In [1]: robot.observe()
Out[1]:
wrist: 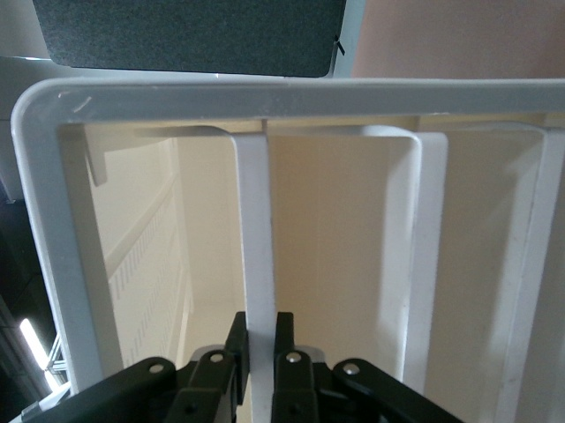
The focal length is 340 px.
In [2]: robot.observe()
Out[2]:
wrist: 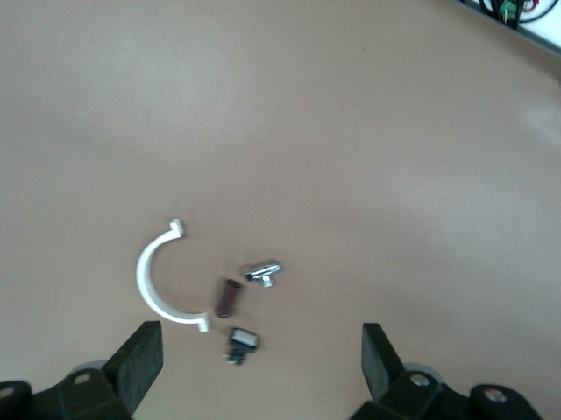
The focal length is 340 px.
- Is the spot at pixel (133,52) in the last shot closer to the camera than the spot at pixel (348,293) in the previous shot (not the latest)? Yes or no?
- No.
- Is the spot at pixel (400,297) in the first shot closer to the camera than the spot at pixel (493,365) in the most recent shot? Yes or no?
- Yes.
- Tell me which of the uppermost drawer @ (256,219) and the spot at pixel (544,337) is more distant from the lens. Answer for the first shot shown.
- The spot at pixel (544,337).
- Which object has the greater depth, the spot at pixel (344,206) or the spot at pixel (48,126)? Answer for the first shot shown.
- The spot at pixel (344,206).
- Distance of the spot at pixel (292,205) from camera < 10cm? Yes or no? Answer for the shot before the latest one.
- No.
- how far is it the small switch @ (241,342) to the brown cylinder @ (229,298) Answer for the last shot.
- Around 8.0cm.
